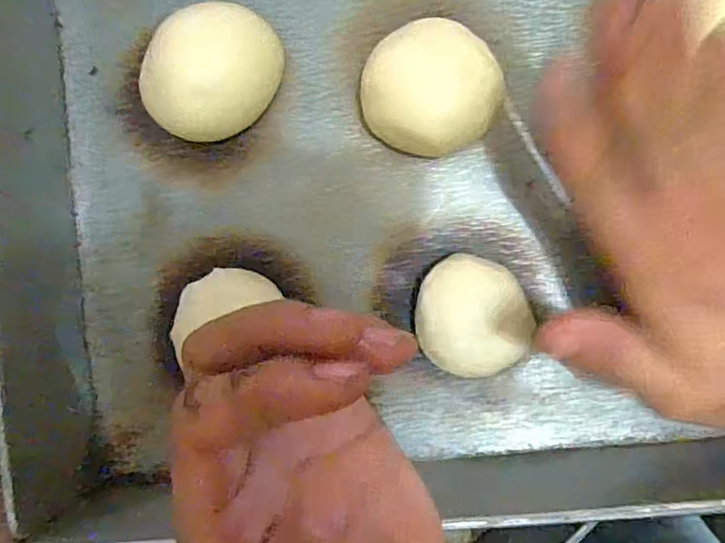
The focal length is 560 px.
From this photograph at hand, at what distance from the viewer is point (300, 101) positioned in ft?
0.949

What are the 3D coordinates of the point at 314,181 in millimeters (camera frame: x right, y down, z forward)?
(-25, -47, 291)

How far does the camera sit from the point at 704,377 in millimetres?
215

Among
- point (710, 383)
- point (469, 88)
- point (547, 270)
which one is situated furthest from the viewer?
point (547, 270)

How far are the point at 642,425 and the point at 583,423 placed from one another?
0.029 m

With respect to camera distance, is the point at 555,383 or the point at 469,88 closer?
the point at 469,88

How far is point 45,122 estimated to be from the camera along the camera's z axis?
281 mm

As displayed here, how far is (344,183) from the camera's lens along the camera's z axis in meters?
0.292

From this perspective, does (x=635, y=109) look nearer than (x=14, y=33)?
Yes

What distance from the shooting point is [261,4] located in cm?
28.2

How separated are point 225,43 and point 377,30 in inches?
3.11

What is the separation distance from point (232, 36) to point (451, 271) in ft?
0.501

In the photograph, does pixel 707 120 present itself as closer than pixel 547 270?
Yes

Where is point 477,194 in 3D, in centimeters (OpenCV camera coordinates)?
(5.9, -4.0, 28.7)

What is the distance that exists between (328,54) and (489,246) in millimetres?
130

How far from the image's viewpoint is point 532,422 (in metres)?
0.287

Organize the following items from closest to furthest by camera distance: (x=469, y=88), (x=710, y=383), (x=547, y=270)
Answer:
(x=710, y=383), (x=469, y=88), (x=547, y=270)

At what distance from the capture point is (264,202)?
0.293 metres

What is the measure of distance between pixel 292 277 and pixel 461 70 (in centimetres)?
13.0

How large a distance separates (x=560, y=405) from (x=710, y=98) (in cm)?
15.7

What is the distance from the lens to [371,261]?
0.954 feet

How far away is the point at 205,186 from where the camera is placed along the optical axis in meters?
0.293

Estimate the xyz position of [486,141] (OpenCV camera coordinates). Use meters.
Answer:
(0.064, -0.067, 0.286)
